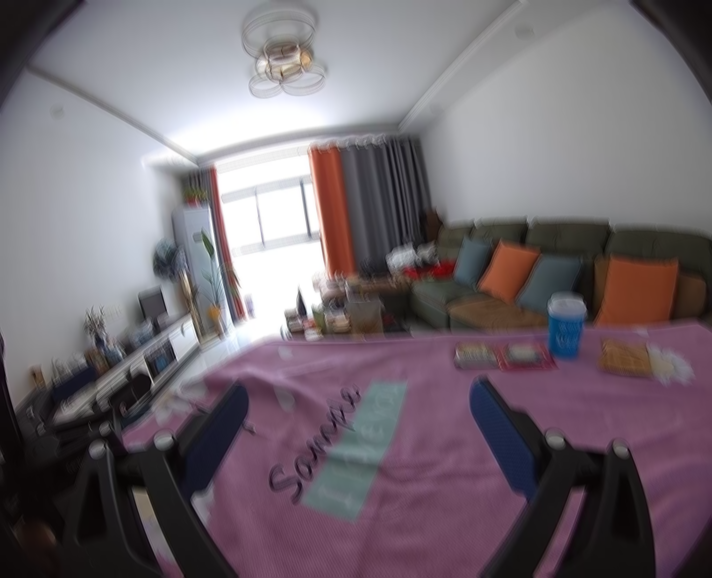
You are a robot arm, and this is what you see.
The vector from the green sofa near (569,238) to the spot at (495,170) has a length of 115.4 centimeters.
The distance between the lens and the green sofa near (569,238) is 126.0 centimeters.
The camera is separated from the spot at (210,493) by 16.7 centimeters.
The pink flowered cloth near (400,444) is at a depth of 21.9 centimeters.
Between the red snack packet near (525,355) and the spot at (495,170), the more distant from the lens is the spot at (495,170).
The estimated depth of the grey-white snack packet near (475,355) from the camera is 32.7 centimeters.
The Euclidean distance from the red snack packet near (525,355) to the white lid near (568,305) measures 8.9 centimeters.
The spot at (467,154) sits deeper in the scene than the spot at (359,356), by 203.1 centimeters.
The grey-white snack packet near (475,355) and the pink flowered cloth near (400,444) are 16.7 centimeters apart.
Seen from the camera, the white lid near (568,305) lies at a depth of 27.7 centimeters.
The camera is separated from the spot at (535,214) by 170.8 centimeters.
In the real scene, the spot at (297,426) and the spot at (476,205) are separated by 289.4 centimeters, point to point.
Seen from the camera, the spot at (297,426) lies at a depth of 26.1 centimeters.
